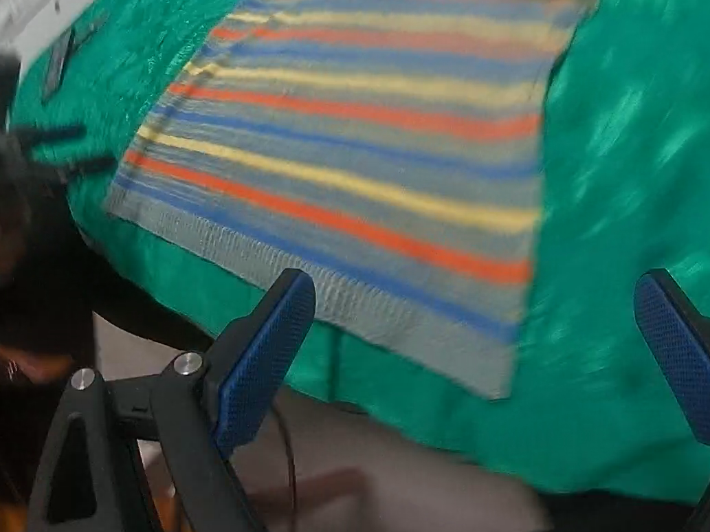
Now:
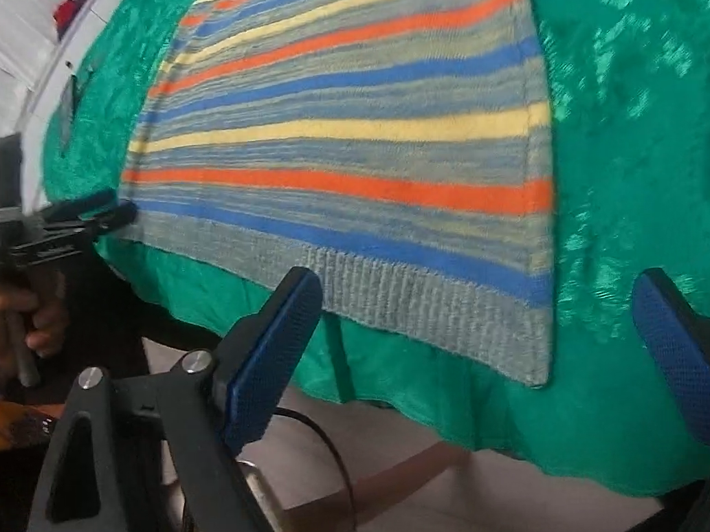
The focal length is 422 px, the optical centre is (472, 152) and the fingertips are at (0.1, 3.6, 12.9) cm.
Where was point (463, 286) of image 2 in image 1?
[453, 324]
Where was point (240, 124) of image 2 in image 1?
[272, 154]
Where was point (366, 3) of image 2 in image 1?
[405, 90]
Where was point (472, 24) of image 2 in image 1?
[492, 140]
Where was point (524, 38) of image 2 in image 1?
[531, 163]
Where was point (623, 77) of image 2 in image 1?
[592, 203]
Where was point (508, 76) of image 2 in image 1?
[514, 186]
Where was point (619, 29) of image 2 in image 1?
[596, 169]
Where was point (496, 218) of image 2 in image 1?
[488, 282]
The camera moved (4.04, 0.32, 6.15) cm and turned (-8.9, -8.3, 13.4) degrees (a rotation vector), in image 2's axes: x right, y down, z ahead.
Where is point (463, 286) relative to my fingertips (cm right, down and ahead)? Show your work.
Same point in image 1: (453, 324)
Lens distortion: small
Corrected for the turn = (453, 324) rotated by (8.9, 8.3, -13.4) degrees = (545, 246)
Shift in x = 545 − 463 = 82 px
Pixels from centre = 545 − 472 = 73 px
Depth = (focal length × move right − pixels from centre × move ahead) ÷ shift = (422 × 4.04 − 73 × 6.15) ÷ 82 = (1704.88 − 448.95) ÷ 82 = 1255.93 ÷ 82 = 15.3 cm
Right of the camera ≈ -0.3 cm
Down from the camera ≈ 5.0 cm
Offset = (right, down, depth) − fingertips = (-0.3, 5.0, 15.3) − (0.1, 3.6, 12.9) = (-0.4, 1.4, 2.4) cm
If I closed now, would that point be between the fingertips? no
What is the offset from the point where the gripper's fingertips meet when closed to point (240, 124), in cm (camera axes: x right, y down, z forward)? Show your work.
Same point in image 1: (272, 154)
Lens distortion: too large to triangulate
Depth by eye ≈ 23.1 cm
Right of the camera ≈ -14.3 cm
Down from the camera ≈ -1.8 cm
Offset = (right, down, depth) − fingertips = (-14.3, -1.8, 23.1) − (0.1, 3.6, 12.9) = (-14.4, -5.4, 10.2) cm
If I closed now, would that point be between the fingertips? no
